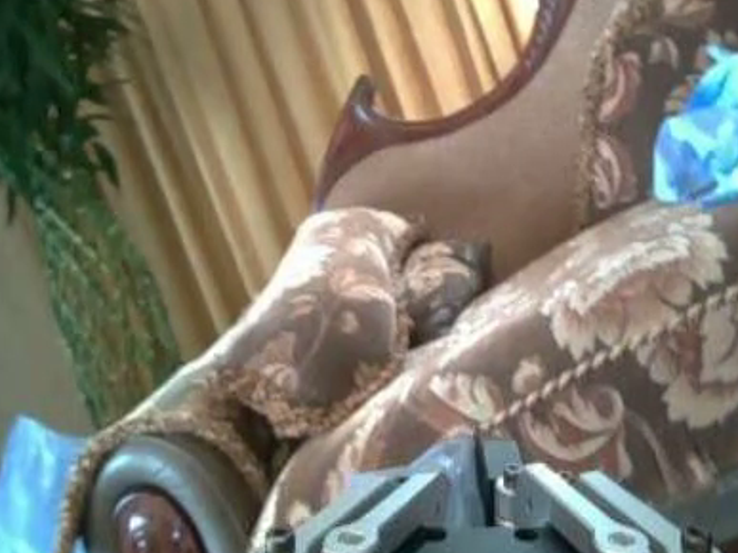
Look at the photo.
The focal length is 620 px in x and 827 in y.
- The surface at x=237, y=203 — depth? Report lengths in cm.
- Looks like 281.8 cm.
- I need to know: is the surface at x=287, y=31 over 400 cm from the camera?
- No.
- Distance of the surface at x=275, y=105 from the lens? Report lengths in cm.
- It's about 266.5 cm away.
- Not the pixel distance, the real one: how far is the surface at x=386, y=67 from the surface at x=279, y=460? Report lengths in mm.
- approx 1630 mm
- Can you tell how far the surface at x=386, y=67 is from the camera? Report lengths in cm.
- Depth: 247.3 cm.
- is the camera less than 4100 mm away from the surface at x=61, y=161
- Yes.
